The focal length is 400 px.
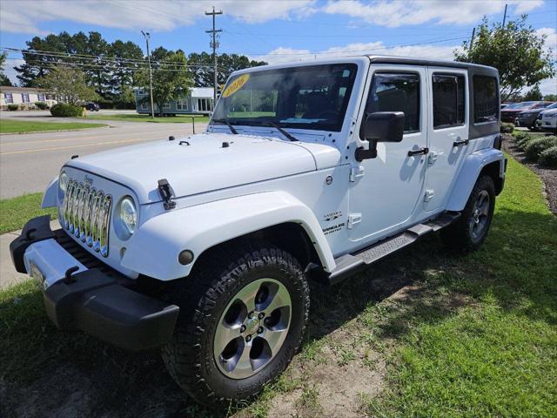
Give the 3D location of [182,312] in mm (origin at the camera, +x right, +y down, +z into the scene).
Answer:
(-478, 513, 1974)

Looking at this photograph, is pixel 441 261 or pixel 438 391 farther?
pixel 441 261

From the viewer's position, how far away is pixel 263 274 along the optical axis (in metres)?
2.21

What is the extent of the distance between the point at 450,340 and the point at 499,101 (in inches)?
129

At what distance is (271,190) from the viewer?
7.83 feet

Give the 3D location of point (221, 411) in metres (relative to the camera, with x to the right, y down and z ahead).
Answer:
(-0.32, 1.15, 2.25)

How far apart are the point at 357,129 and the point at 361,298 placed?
62.1 inches

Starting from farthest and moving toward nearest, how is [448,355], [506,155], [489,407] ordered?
[506,155] → [448,355] → [489,407]

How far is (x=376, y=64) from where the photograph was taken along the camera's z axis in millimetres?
2953

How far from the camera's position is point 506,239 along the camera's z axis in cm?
501

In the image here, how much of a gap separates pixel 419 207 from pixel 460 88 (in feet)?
4.43

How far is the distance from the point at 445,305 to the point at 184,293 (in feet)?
8.09

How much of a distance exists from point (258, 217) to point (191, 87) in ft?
164

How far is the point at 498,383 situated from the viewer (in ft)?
8.14

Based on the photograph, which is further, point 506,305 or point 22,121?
point 22,121

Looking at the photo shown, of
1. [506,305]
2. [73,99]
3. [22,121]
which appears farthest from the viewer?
[73,99]

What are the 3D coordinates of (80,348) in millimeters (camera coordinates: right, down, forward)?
(-1396, 985, 2799)

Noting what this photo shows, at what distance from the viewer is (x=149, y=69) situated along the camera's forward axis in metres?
45.1

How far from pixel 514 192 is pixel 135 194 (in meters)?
7.55

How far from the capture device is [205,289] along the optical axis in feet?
6.52

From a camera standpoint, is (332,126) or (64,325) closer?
(64,325)

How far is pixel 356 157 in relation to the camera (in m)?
2.80

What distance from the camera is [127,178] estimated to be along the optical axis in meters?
2.13
